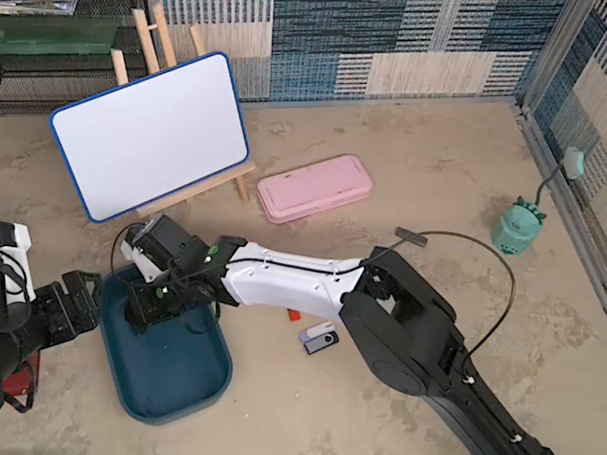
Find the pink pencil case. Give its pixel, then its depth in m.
(319, 186), 1.070 m
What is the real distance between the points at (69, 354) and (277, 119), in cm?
61.2
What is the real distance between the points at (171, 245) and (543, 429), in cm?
59.9
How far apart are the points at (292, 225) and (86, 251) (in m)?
0.37
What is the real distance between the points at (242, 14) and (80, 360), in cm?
67.6
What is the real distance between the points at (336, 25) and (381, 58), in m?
0.14
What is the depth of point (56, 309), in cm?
61.5
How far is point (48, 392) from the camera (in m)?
0.87
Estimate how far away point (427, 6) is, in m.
1.10
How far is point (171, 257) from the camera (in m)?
0.76
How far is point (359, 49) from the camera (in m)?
1.18
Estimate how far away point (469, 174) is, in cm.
111.8
